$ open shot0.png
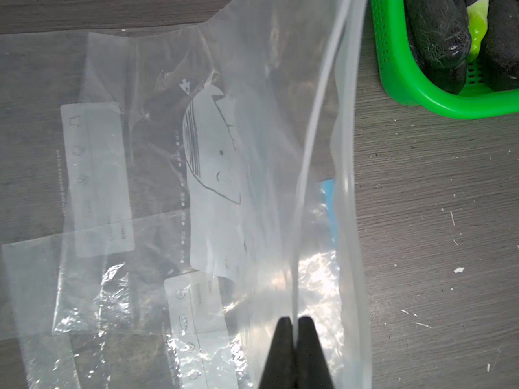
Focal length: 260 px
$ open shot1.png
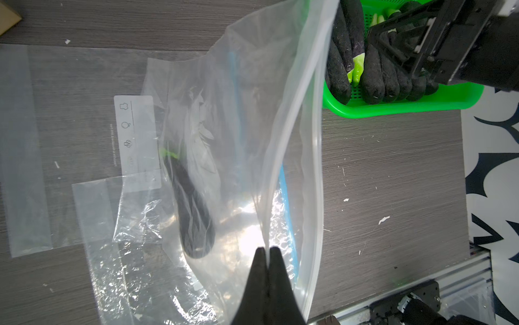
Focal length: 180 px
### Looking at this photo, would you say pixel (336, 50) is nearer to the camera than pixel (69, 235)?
No.

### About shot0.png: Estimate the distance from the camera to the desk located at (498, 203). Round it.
It's 28 cm away.

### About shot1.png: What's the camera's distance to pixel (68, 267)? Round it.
26 cm from the camera.

